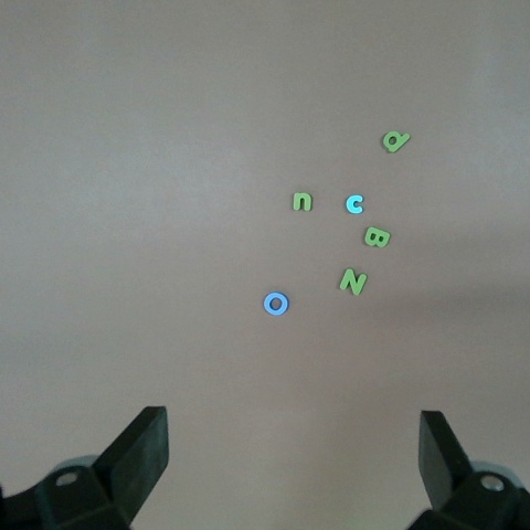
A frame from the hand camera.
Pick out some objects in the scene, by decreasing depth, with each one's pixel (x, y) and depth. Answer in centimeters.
- blue letter: [272, 297]; 60.6 cm
- green letter: [349, 279]; 60.2 cm
- green letter: [374, 236]; 59.6 cm
- green letter: [303, 200]; 58.6 cm
- blue letter: [356, 199]; 58.6 cm
- green letter: [392, 141]; 57.8 cm

